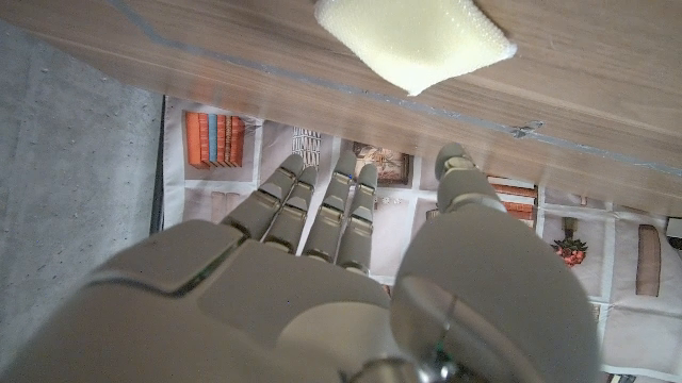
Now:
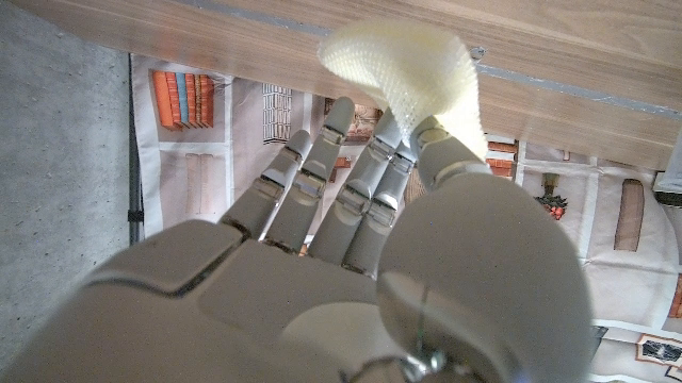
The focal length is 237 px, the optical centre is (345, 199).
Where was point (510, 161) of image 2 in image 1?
[531, 205]
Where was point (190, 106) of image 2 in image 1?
[219, 146]
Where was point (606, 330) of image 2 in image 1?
[634, 378]
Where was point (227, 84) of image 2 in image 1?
[258, 126]
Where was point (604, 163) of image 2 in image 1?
[619, 208]
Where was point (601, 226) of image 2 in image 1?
[621, 270]
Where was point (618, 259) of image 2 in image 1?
[641, 304]
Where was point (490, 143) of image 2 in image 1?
[512, 187]
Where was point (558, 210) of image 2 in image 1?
[579, 253]
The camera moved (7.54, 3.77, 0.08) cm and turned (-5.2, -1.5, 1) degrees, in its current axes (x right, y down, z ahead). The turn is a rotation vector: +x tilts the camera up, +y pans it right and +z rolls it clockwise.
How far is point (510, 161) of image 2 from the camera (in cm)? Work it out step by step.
Match in image 1: (531, 205)
Lens distortion: small
With the camera's turn undone = (531, 205) rotated by (5.2, 1.5, -1) degrees = (542, 180)
Parallax in x = 542 - 510 = 32 px
Pixels from centre = 542 - 345 = 197 px
Depth = (focal length * move right - pixels from centre * move ahead) / parallax = (237 * 7.54 - 197 * 0.08) / 32 = (1786.98 - 15.76) / 32 = 1771.22 / 32 = 55.4 cm
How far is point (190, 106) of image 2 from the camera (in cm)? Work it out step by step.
Match in image 1: (219, 146)
Lens distortion: small, but non-square pixels can throw off triangulation
Estimated depth ≈ 53.4 cm
